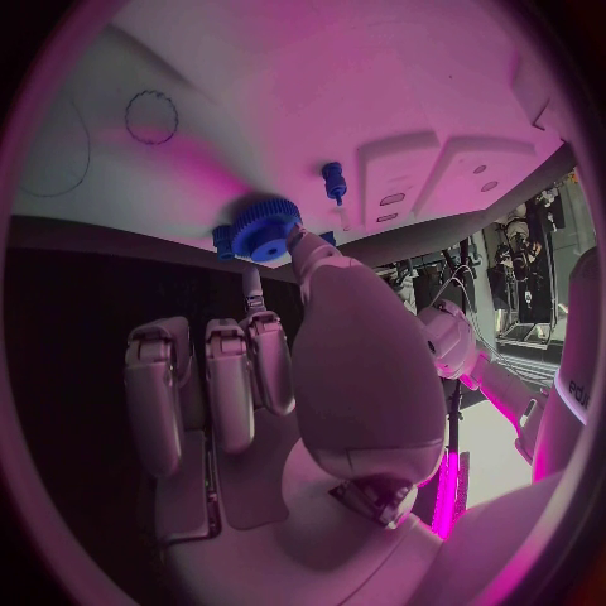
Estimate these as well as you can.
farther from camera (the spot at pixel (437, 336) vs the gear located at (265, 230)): the spot at pixel (437, 336)
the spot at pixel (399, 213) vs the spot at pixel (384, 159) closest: the spot at pixel (384, 159)
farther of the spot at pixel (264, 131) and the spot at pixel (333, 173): the spot at pixel (333, 173)
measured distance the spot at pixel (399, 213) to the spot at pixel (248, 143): 16.8 cm
